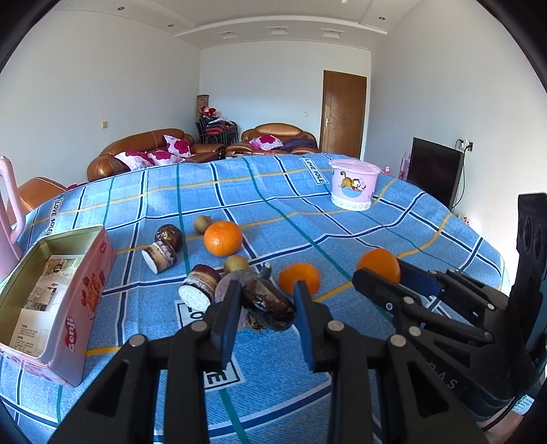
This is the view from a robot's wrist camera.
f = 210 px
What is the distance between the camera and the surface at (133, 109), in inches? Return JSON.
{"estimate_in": 85.0}

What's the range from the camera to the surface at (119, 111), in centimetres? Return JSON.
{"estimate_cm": 193.0}

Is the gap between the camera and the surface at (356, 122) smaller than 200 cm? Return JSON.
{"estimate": false}

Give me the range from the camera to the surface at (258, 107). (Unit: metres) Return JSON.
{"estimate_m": 3.671}

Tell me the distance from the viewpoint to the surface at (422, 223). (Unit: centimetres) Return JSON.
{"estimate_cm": 30.1}

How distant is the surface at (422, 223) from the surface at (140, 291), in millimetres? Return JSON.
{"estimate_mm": 435}

